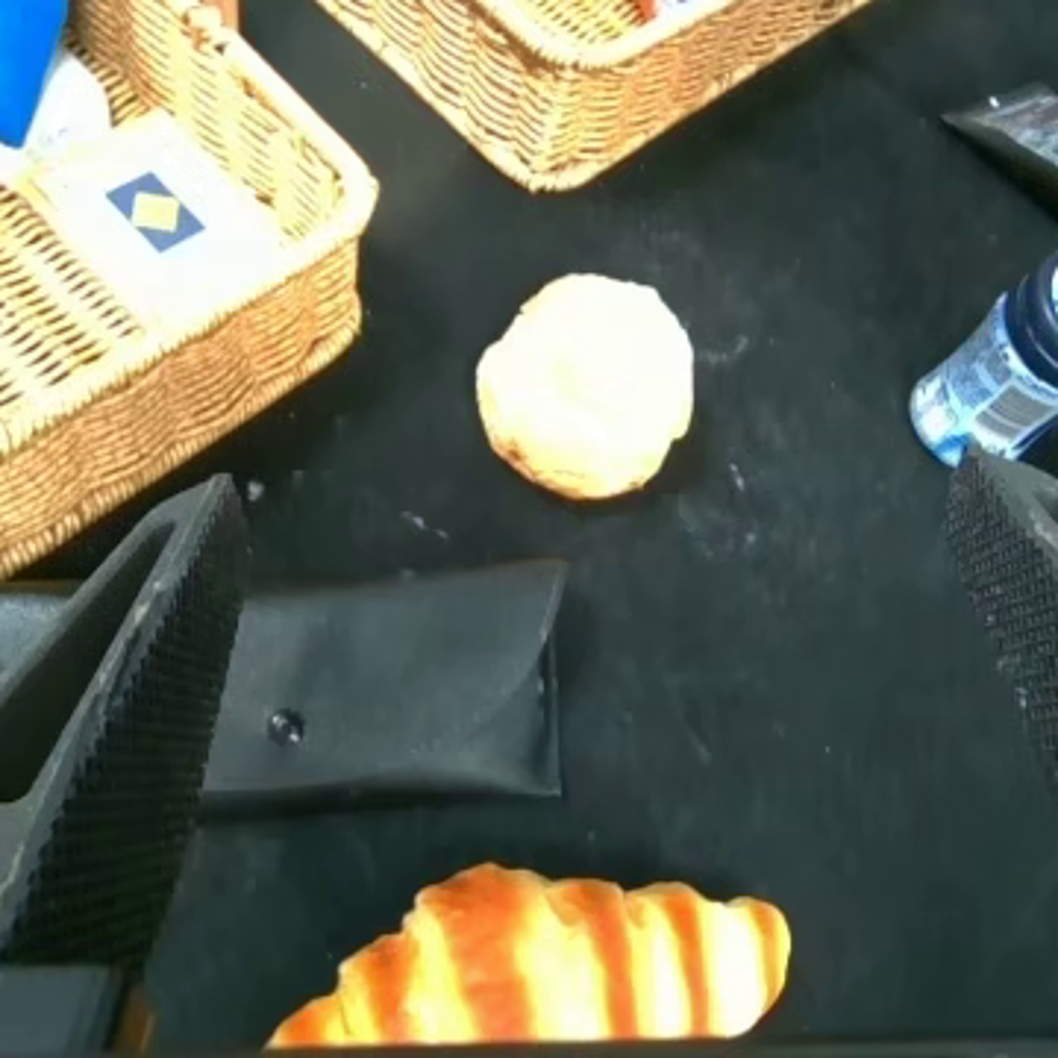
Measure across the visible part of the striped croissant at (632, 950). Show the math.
Physical size ≈ 12.3 cm
Edge pixels: (355, 956), (790, 948)
Apparent size = sqrt((790 - 355)^2 + (956 - 948)^2) = 435 px
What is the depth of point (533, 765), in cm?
29.2
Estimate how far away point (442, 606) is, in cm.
27.9
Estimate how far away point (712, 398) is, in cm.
37.7
